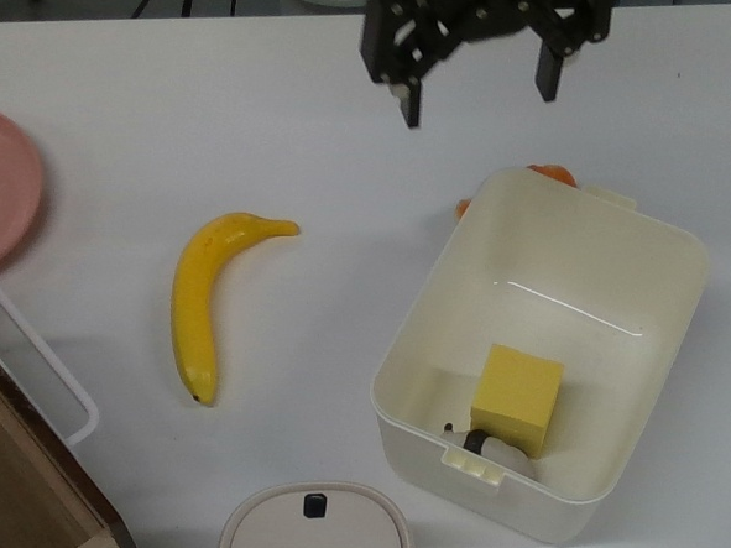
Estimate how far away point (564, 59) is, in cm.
69.3
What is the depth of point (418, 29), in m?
0.651
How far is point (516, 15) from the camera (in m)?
0.633
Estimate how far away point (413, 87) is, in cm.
66.6
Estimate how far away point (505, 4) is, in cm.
63.4
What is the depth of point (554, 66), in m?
0.690
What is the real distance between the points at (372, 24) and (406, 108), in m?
0.064
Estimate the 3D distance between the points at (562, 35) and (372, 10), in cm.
11.9
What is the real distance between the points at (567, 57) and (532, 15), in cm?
6.2
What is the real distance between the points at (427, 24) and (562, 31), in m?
0.082
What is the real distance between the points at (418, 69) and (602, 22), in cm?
11.8
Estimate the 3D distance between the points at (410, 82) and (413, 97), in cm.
1.4
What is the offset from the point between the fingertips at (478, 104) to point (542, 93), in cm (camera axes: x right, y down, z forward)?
4.2, -0.9, 0.5
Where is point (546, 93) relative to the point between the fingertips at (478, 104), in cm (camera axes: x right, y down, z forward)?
4.4, -0.7, -0.1
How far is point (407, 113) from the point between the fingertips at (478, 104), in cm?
5.2
